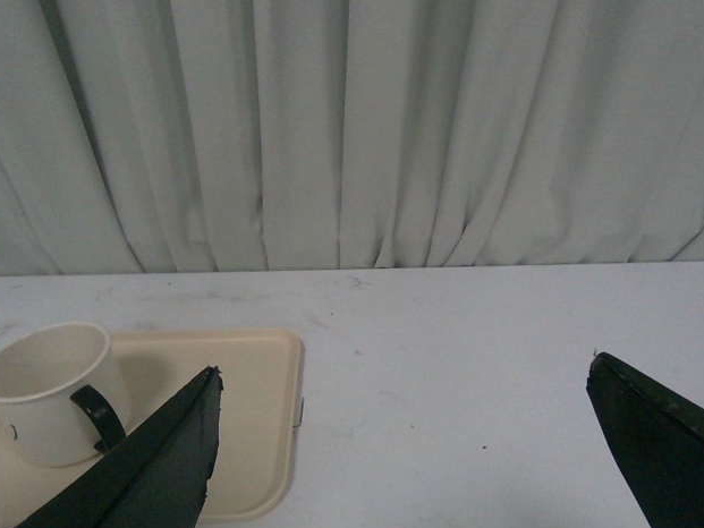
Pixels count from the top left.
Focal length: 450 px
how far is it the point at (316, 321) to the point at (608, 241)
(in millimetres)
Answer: 415 millimetres
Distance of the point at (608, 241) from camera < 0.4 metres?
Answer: no
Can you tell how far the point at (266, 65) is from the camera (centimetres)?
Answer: 45.8 centimetres
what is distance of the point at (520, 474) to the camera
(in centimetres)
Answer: 36.8 centimetres
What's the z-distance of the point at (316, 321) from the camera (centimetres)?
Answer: 54.3 centimetres
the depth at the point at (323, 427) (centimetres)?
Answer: 40.7 centimetres
